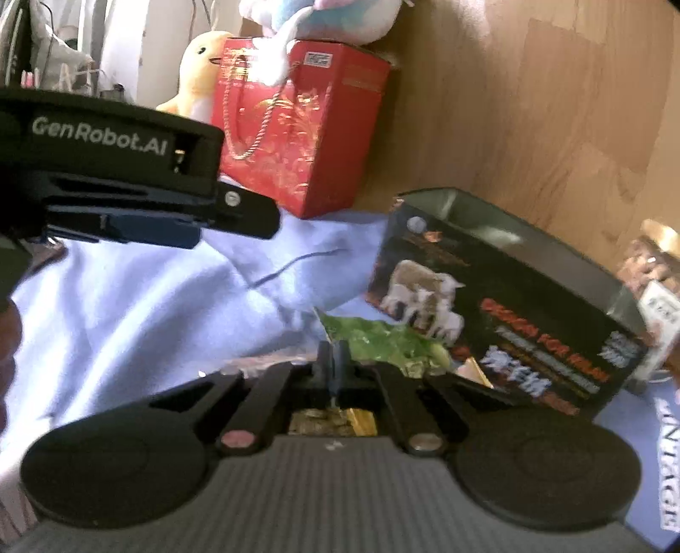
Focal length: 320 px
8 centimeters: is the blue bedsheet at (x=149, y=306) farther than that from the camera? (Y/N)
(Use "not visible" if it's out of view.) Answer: Y
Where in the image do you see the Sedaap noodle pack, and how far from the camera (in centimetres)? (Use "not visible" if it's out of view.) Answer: not visible
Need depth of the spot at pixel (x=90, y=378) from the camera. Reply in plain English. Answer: Around 12.8 centimeters.
